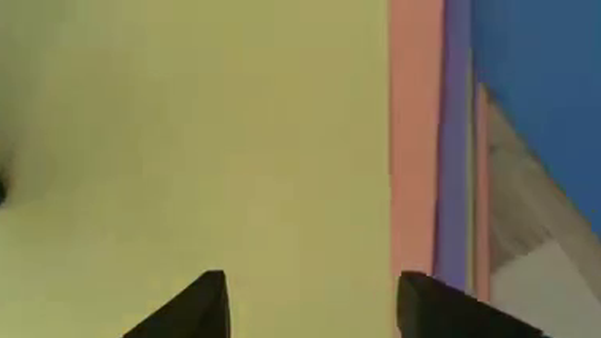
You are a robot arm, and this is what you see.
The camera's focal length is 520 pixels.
Input: How far is pixel (509,256) from where the picture was taken?
[A] 14 centimetres [B] 8 centimetres
Output: A
Input: How far is pixel (208,57) from where the picture was taken?
[A] 9 centimetres [B] 17 centimetres
Output: B
Input: How far is pixel (440,38) from where the picture was taken?
[A] 8 centimetres [B] 15 centimetres
Output: B
Input: How far is pixel (257,219) from where the picture was taken?
[A] 16 centimetres [B] 30 centimetres
Output: A
Input: How far is pixel (264,238) from where the picture was taken?
[A] 37 centimetres [B] 16 centimetres [C] 55 centimetres [D] 24 centimetres
Output: B
Input: How far is pixel (46,248) from where the picture was taken?
[A] 19 centimetres [B] 4 centimetres [C] 9 centimetres
Output: A
Input: Calculate the distance from pixel (213,334) to pixel (509,256).
[A] 9 centimetres [B] 20 centimetres
Output: A
